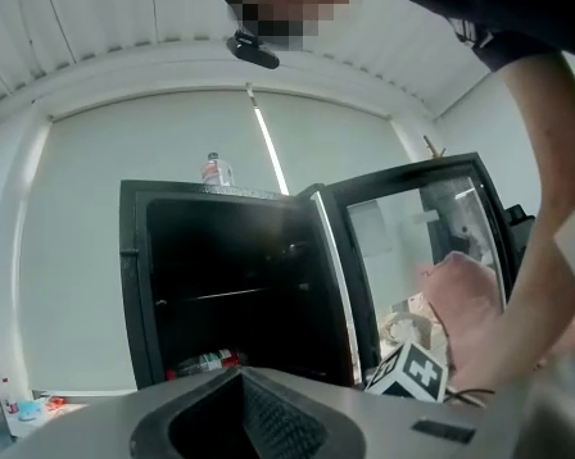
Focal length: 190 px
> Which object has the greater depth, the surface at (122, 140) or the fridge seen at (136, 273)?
surface at (122, 140)
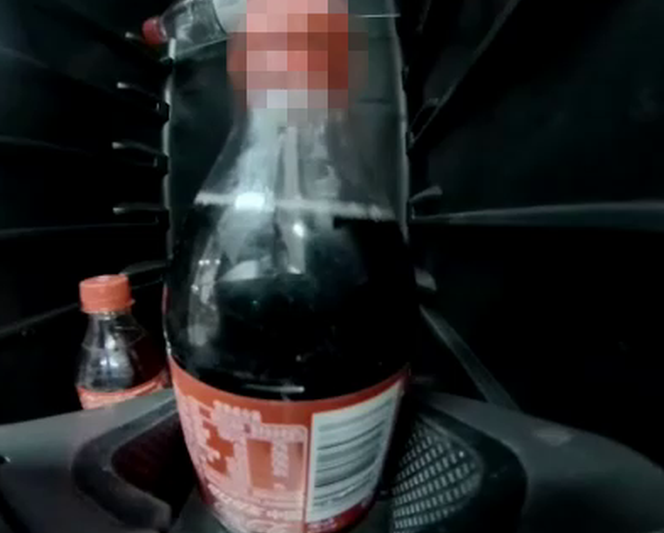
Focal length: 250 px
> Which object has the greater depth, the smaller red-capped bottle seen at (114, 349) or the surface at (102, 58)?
surface at (102, 58)
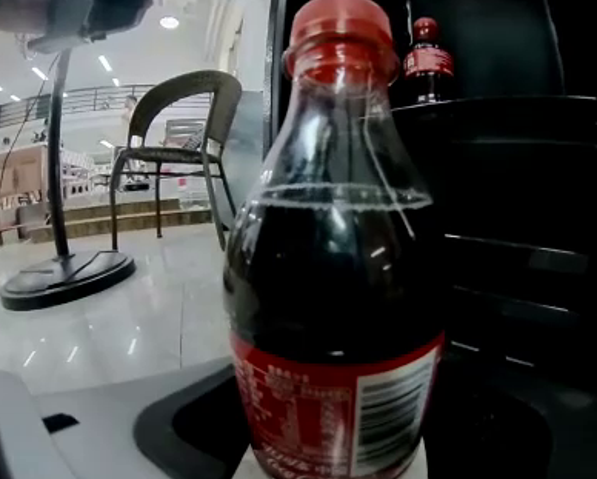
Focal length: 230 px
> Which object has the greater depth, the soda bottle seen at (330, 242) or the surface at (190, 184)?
surface at (190, 184)
